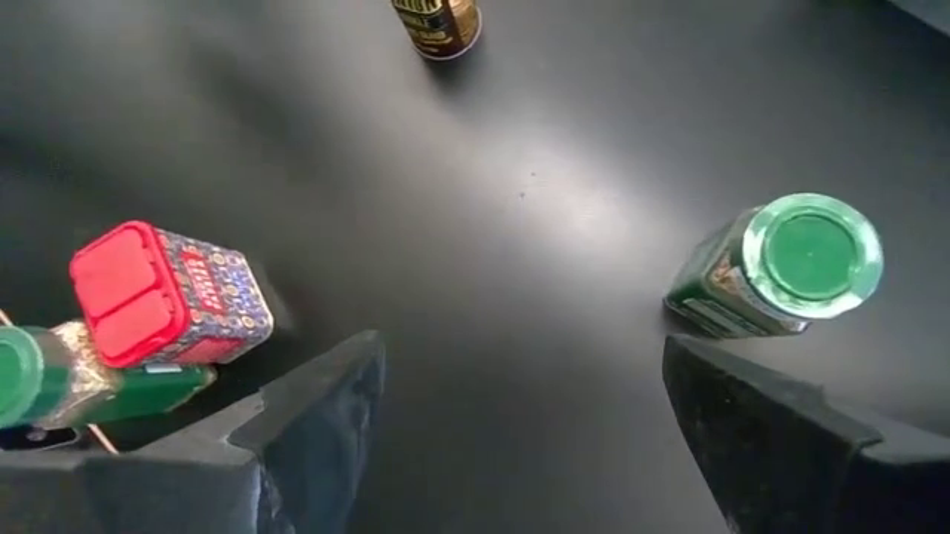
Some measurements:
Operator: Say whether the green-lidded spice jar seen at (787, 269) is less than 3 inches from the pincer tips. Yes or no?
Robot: No
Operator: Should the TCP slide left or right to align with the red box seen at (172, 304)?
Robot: Left
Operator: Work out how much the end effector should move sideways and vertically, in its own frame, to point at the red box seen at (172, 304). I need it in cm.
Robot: 16.3 centimeters left / 4.4 centimeters down
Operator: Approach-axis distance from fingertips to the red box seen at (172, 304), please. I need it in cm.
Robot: 12.0 centimeters
